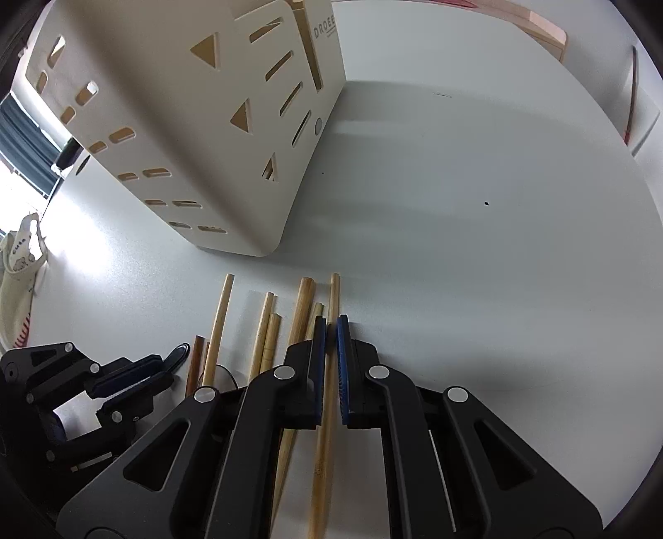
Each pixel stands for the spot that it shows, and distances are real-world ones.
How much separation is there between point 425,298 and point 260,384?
0.091 m

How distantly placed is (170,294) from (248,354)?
76 mm

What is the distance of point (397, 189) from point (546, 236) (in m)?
0.110

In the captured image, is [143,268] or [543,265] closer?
[543,265]

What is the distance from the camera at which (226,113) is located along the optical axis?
0.077 m

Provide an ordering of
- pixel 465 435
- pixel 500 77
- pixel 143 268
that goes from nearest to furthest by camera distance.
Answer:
pixel 465 435 → pixel 143 268 → pixel 500 77

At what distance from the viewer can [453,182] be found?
0.150m

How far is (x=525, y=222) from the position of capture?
5.15 inches

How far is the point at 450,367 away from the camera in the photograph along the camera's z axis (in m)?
0.110

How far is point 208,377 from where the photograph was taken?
11.5 centimetres

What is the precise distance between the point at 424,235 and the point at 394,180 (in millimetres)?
44

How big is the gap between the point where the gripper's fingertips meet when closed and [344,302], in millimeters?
16

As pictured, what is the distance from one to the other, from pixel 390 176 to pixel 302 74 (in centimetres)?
8.7

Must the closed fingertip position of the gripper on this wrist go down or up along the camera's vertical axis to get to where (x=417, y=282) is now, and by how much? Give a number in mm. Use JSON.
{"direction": "up", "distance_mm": 25}

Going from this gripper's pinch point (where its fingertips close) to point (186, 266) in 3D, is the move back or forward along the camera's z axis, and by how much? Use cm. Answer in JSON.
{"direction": "forward", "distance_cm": 2.9}

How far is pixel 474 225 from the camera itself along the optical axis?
136 millimetres

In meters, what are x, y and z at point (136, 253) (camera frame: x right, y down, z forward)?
(-0.167, -0.006, 0.174)

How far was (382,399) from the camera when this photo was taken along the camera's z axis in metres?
0.073

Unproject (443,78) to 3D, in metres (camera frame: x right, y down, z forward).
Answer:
(0.123, -0.198, 0.204)

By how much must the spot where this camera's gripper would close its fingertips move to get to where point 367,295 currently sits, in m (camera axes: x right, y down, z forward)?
(0.019, -0.019, 0.002)

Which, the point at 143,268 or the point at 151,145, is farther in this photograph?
the point at 143,268

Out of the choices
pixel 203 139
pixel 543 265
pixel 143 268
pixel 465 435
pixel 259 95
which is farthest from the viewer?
pixel 143 268

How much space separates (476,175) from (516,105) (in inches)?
5.65

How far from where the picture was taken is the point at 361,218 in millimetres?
150

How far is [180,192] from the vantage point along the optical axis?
89 millimetres

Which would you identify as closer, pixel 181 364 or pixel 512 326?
pixel 512 326

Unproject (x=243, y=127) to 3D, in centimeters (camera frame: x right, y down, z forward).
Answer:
(-3.5, -5.4, 8.9)
